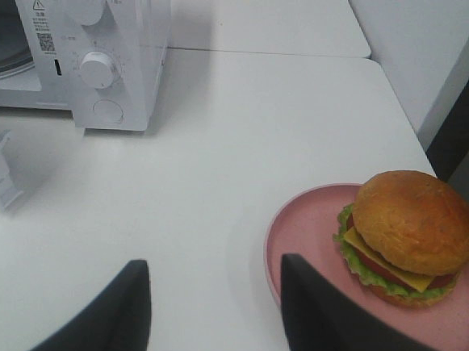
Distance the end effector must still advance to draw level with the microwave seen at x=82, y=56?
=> 36.3 cm.
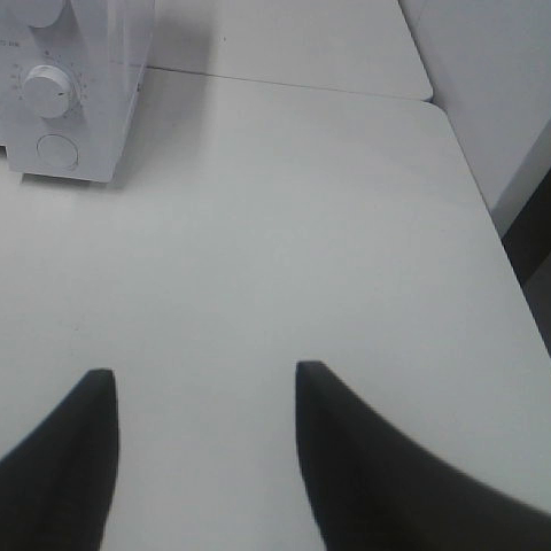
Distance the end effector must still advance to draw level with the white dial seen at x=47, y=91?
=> 35.0 cm.
